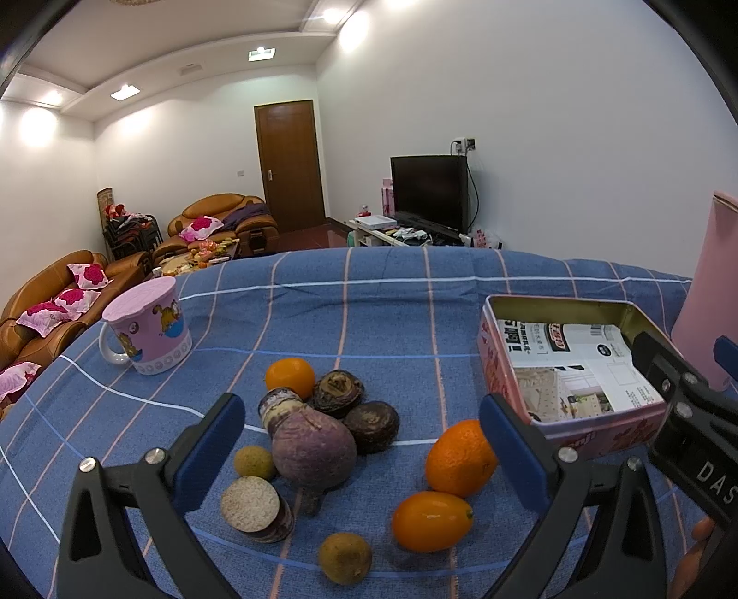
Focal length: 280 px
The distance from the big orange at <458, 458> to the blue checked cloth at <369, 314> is 0.19m.
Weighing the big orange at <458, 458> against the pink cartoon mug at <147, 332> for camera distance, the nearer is the big orange.
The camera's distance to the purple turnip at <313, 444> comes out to 0.13m.
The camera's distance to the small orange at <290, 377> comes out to 0.21m.
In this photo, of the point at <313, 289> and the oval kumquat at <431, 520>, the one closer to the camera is the oval kumquat at <431, 520>.
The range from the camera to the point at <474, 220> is 1.50m.
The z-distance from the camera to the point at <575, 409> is 0.17m.
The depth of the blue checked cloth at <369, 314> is 0.29m.
